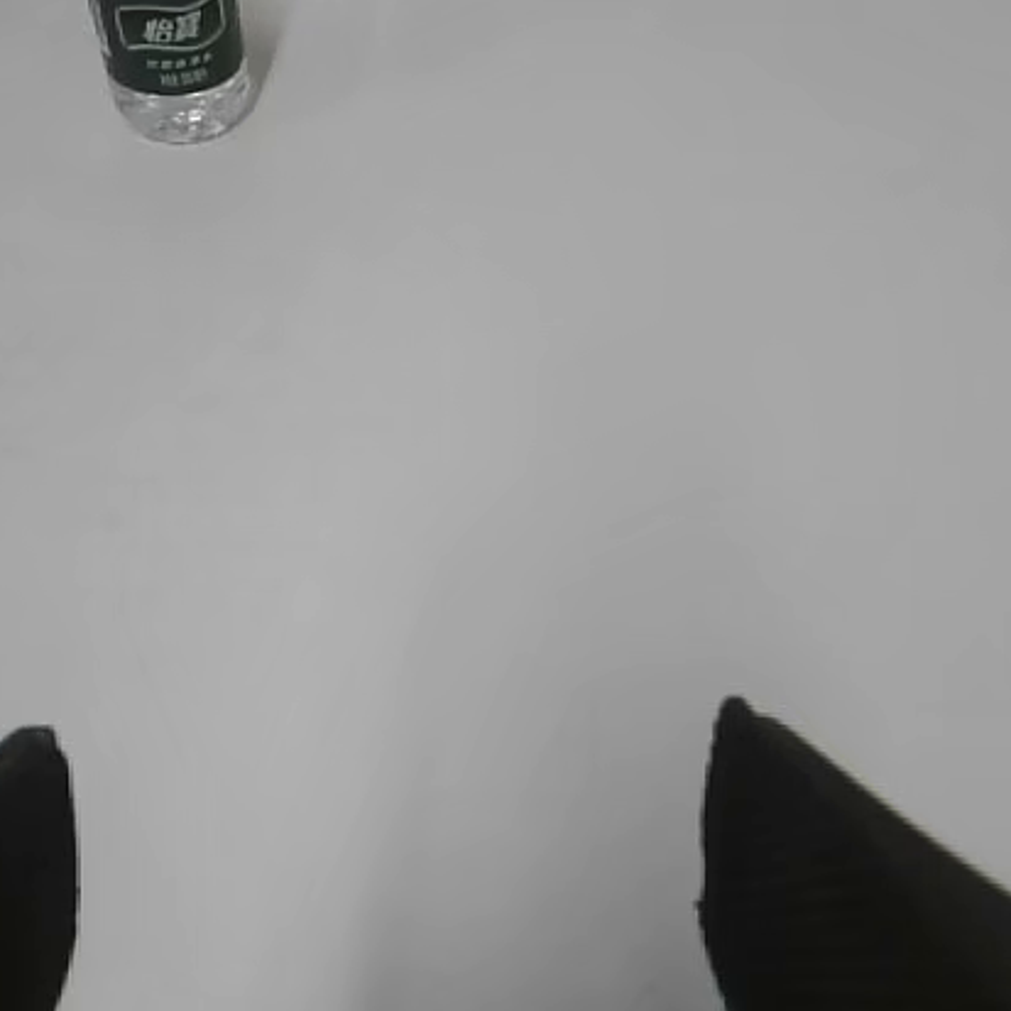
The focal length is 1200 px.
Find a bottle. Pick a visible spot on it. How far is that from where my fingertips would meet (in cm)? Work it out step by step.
Where the fingertips would meet: pixel (388, 790), depth ≈ 12.1 cm
Bottle: pixel (175, 50), depth ≈ 48.0 cm
Ahead = object depth - fingertip depth = 48.0 - 12.1 = 35.9 cm
Right of the fingertips ≈ -8.8 cm
Down from the fingertips ≈ -21.9 cm
Total distance = √(ahead² + right² + down²) = √(35.9² + (-8.8)² + (-21.9)²) = 43.0 cm
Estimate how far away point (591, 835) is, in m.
0.344
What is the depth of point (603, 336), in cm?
45.3
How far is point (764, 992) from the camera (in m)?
0.105
